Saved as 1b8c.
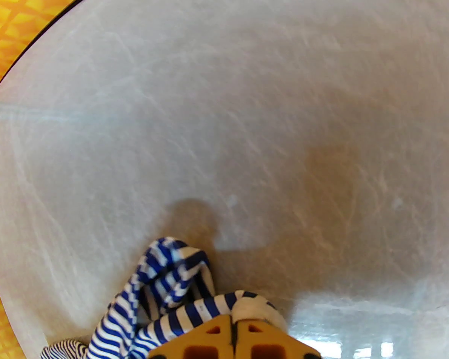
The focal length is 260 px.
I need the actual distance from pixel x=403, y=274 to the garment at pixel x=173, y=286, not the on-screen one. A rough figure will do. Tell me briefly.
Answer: approx 0.11 m
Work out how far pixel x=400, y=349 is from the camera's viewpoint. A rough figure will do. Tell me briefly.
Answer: It's about 0.08 m away.
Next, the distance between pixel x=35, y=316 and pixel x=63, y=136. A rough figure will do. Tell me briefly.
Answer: ~0.26 m
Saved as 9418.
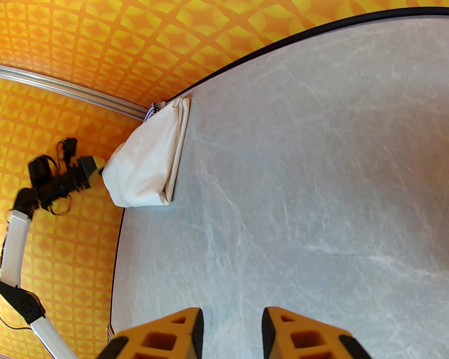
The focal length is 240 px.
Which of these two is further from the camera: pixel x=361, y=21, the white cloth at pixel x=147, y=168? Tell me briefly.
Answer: The white cloth at pixel x=147, y=168, I'd say.
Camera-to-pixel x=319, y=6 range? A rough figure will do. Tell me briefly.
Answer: Roughly 0.18 m from the viewpoint.
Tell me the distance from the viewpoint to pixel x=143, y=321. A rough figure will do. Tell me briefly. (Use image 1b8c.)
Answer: Close to 0.12 m.
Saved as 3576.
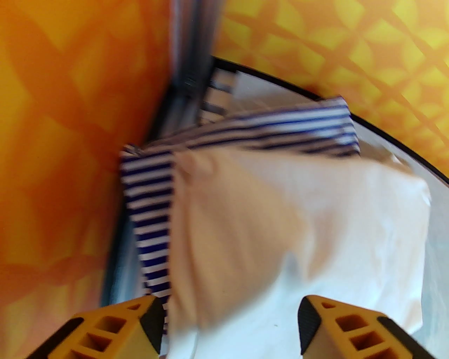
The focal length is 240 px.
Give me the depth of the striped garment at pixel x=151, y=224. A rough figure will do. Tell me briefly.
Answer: Roughly 0.17 m.
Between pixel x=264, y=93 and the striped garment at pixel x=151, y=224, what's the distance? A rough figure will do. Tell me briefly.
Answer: Just about 0.17 m.
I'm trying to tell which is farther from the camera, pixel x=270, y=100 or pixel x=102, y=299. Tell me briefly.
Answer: Pixel x=270, y=100 is farther.
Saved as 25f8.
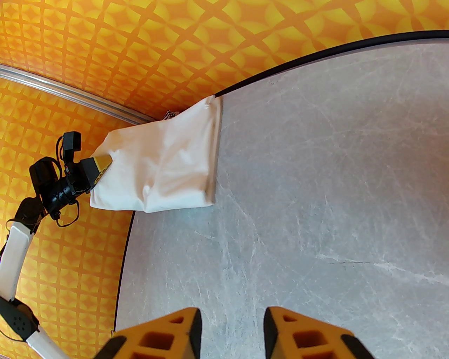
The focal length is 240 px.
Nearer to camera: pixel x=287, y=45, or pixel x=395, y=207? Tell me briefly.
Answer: Pixel x=395, y=207.
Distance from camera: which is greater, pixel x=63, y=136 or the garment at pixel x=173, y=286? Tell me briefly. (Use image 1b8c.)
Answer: Pixel x=63, y=136 is the farther one.
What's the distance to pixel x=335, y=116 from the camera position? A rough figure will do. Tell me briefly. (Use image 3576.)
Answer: Roughly 0.21 m from the viewpoint.
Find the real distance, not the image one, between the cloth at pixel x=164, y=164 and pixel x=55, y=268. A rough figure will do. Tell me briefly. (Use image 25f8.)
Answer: Close to 0.51 m.
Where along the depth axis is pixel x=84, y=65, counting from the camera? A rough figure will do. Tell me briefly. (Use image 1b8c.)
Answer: The depth is 0.15 m.
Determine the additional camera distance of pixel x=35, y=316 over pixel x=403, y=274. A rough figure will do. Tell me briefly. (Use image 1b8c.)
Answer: Pixel x=35, y=316 is farther by 0.14 m.
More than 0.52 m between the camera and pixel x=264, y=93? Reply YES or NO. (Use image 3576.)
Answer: NO
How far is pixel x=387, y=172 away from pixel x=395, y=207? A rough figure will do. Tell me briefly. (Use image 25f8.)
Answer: roughly 0.03 m
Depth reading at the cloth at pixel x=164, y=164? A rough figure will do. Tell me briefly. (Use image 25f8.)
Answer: Its depth is about 0.45 m.
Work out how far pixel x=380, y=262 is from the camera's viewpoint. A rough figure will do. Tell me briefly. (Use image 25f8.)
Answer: Maybe 0.14 m.
